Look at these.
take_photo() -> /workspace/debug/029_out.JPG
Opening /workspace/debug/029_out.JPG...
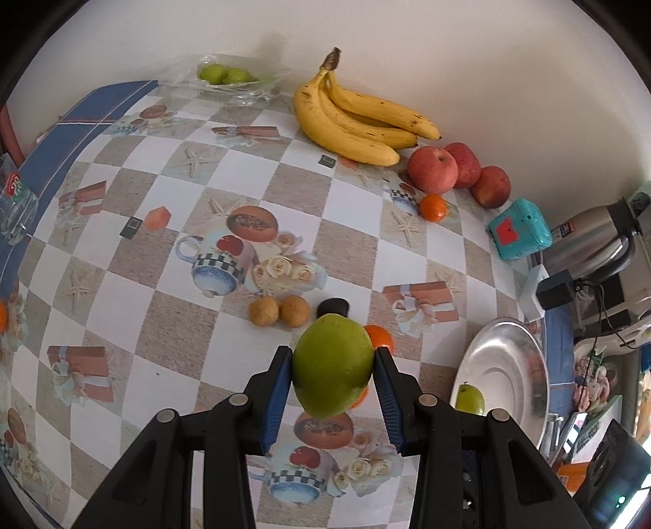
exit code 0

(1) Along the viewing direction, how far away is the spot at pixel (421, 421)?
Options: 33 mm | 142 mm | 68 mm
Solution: 68 mm
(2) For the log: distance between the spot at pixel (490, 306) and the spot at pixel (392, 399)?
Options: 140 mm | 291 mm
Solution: 291 mm
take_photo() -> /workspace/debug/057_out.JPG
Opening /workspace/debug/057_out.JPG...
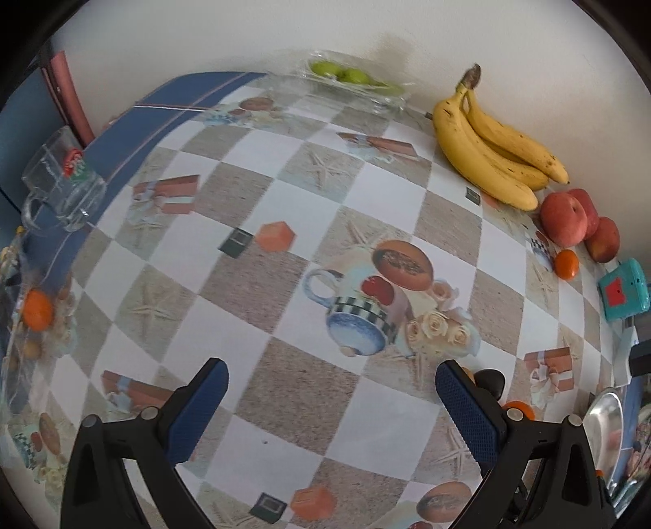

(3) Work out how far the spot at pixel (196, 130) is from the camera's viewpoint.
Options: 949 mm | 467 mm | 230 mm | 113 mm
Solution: 230 mm
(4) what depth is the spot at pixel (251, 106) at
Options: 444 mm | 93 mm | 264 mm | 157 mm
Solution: 264 mm
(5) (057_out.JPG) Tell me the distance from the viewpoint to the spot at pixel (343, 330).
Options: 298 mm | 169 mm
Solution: 169 mm
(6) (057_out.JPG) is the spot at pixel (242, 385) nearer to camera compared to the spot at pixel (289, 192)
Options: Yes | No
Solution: Yes
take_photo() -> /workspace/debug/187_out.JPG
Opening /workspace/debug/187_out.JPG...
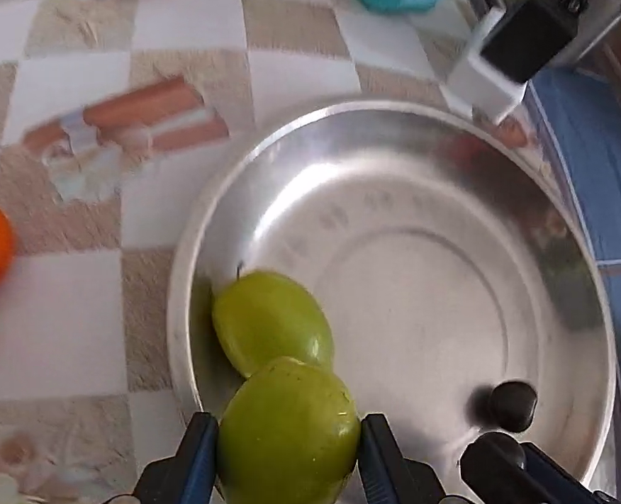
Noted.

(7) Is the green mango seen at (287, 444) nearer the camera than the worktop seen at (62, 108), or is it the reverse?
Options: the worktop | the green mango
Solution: the green mango
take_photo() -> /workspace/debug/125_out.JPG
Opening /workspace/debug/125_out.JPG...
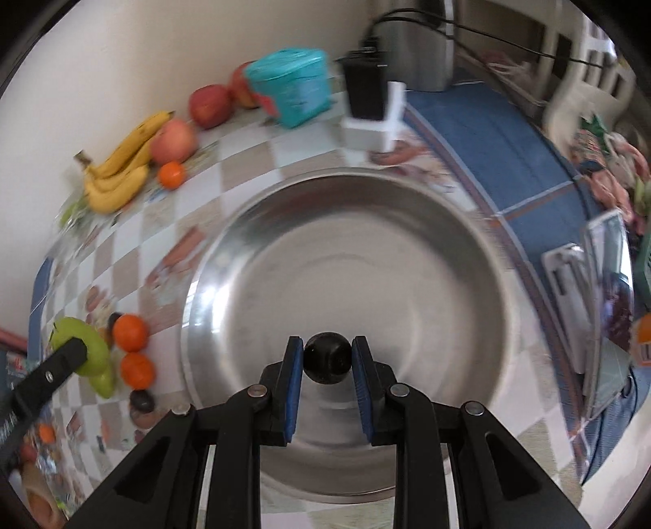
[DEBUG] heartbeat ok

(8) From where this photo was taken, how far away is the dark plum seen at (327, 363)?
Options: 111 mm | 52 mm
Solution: 111 mm
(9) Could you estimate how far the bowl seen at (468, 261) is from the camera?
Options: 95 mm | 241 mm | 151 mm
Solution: 151 mm
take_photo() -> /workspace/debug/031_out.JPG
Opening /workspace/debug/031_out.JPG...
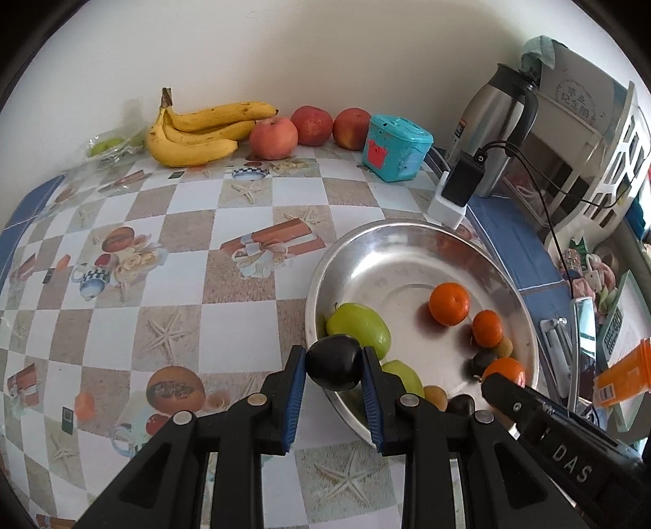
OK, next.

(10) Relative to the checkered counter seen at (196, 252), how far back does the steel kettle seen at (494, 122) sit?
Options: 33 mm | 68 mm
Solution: 68 mm
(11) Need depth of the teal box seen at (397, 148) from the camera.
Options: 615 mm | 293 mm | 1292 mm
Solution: 293 mm
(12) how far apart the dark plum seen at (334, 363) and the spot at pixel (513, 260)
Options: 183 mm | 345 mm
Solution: 345 mm
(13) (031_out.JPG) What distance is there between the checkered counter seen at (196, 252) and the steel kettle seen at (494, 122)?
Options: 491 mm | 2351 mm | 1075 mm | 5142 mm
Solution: 491 mm
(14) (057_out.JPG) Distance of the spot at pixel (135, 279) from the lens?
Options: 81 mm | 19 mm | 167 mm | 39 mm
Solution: 167 mm
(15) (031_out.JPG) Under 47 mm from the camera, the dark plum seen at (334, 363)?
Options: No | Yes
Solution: No
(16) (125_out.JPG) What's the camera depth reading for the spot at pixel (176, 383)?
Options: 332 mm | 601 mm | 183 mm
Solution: 183 mm
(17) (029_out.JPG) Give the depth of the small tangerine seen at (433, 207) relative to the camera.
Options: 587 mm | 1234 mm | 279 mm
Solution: 279 mm
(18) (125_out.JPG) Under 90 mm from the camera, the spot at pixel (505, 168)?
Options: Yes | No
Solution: No
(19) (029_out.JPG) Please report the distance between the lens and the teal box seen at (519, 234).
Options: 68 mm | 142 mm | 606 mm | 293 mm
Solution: 293 mm
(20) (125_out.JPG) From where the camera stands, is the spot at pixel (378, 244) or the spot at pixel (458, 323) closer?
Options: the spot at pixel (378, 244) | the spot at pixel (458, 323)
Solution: the spot at pixel (458, 323)
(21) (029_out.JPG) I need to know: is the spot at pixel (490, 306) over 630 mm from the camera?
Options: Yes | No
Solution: No
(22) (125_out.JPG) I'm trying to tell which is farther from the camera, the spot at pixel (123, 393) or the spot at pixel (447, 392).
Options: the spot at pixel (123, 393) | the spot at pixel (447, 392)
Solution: the spot at pixel (123, 393)
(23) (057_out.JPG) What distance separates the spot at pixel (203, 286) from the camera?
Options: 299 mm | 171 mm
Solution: 171 mm
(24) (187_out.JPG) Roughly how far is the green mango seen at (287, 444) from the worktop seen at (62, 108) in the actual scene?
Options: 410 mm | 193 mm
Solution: 193 mm
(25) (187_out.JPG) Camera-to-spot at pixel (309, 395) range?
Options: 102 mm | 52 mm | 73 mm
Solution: 102 mm
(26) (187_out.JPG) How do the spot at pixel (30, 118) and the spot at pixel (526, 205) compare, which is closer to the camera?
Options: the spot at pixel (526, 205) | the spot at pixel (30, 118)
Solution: the spot at pixel (30, 118)
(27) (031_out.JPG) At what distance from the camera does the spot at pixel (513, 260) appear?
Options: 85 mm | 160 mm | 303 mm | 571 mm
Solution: 303 mm
